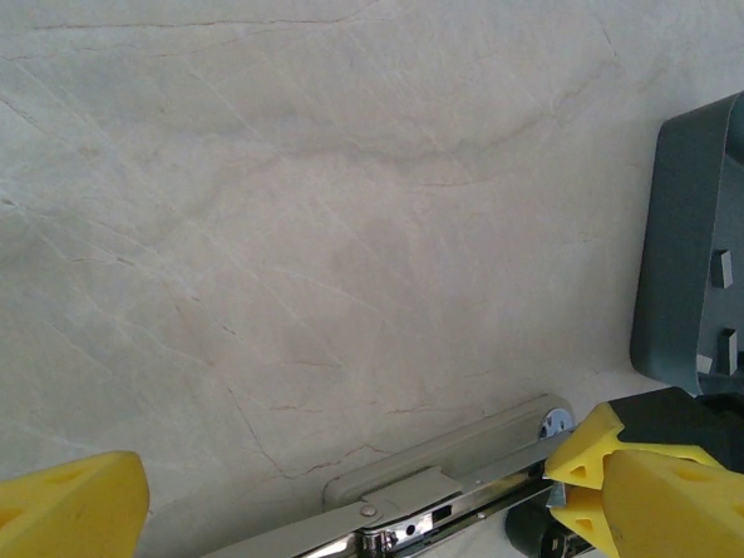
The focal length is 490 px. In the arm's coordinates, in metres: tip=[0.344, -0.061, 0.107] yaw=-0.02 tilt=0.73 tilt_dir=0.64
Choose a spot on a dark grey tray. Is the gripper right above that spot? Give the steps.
Dark grey tray: pixel (713, 215)
Spot straight below the gripper: (220, 389)
Gap right in the picture ≈ 0.267 m
Gap up in the picture ≈ 0.072 m
Picture right, in the arm's axes = (cos(yaw), sin(yaw)) = (cos(-0.02), sin(-0.02)) = (1.000, -0.020)
Picture up, in the arm's axes = (-sin(yaw), cos(yaw)) = (0.020, 1.000)
Move = gap right · picture right + gap up · picture up = 0.267 · (1.000, -0.020) + 0.072 · (0.020, 1.000) = (0.268, 0.067) m
Goal = tip + move = (0.344, -0.061) + (0.268, 0.067) = (0.612, 0.006) m
Length of the move = √(0.268² + 0.067²) = 0.276 m
Lined up (within 0.02 m)? 0.276 ≥ 0.02, so no
